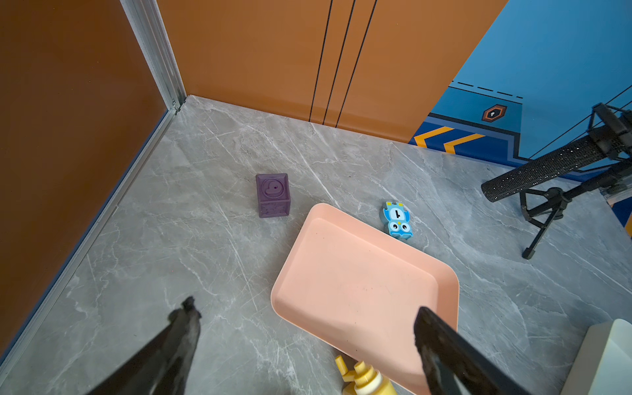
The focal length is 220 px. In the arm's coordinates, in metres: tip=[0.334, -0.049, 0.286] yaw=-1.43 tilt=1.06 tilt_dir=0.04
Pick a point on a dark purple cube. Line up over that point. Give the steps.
Dark purple cube: at (272, 195)
Where the gripper would land: (277, 340)
Error right in the image ~ -0.026 m
Error up in the image ~ 0.195 m
Image right, in the arm's axes = (cos(yaw), sin(yaw)) = (cos(-1.43), sin(-1.43)) = (0.140, -0.990)
Image up, in the arm's axes = (-sin(yaw), cos(yaw)) = (0.990, 0.140)
Move = error right * image right + error up * image up = -0.026 * (0.140, -0.990) + 0.195 * (0.990, 0.140) = (0.189, 0.053) m
Goal = tip + move = (0.334, -0.049) + (0.189, 0.053) = (0.523, 0.004) m
Distance to move = sqrt(0.189**2 + 0.053**2) = 0.196 m
Lined up before moving (within 0.02 m)? 0.196 >= 0.02, so no
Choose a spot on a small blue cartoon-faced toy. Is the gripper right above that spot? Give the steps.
Small blue cartoon-faced toy: at (397, 221)
Where the gripper would land: (277, 340)
Error right in the image ~ 0.214 m
Error up in the image ~ 0.183 m
Image right, in the arm's axes = (cos(yaw), sin(yaw)) = (cos(-1.43), sin(-1.43)) = (0.140, -0.990)
Image up, in the arm's axes = (-sin(yaw), cos(yaw)) = (0.990, 0.140)
Move = error right * image right + error up * image up = 0.214 * (0.140, -0.990) + 0.183 * (0.990, 0.140) = (0.211, -0.186) m
Goal = tip + move = (0.334, -0.049) + (0.211, -0.186) = (0.545, -0.235) m
Distance to move = sqrt(0.211**2 + (-0.186)**2) = 0.281 m
Lined up (within 0.02 m)? 0.281 >= 0.02, so no
